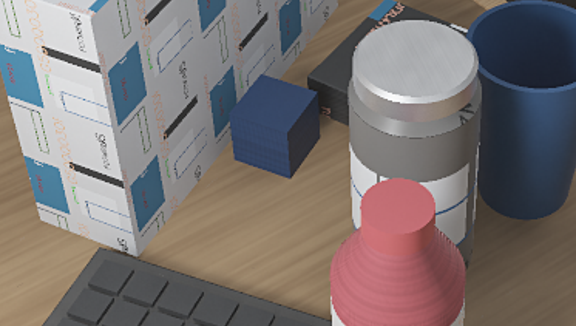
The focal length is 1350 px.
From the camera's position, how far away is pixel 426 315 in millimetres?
546

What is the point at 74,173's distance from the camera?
2.219 feet

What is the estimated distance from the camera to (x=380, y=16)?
78.4 centimetres

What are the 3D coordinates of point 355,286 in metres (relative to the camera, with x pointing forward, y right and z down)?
(0.549, 0.028, 0.050)

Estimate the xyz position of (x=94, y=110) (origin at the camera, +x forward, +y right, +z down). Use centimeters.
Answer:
(63.2, -8.8, -2.4)

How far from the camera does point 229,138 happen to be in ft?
2.469

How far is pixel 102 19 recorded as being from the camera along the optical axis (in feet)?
1.960

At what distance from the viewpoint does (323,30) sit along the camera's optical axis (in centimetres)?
81.9

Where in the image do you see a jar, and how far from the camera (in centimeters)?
[417, 119], 58.3 centimeters

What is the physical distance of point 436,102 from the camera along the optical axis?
57.7 cm

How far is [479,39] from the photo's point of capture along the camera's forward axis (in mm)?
667
